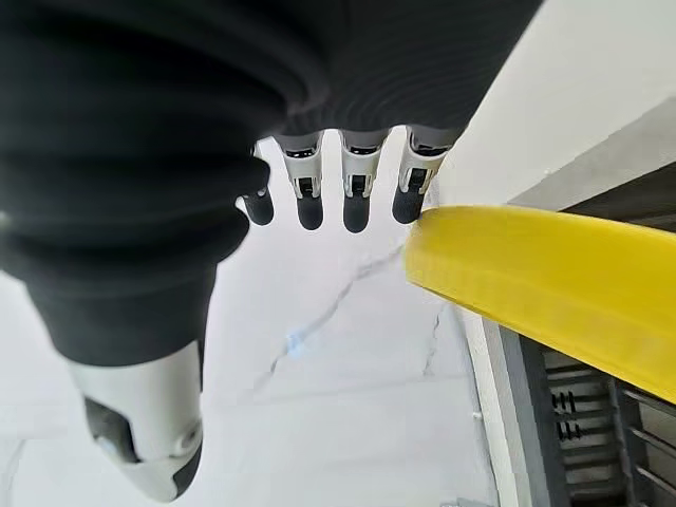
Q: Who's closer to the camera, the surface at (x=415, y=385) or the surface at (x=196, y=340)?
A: The surface at (x=196, y=340).
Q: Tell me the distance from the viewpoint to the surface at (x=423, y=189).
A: 15.1cm.
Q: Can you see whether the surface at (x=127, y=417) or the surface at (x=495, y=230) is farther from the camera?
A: The surface at (x=495, y=230).
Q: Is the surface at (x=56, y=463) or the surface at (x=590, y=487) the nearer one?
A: The surface at (x=590, y=487).
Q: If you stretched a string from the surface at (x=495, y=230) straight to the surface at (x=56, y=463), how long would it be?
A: 64.8cm.
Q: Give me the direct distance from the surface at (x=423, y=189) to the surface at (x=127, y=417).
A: 13.6cm.
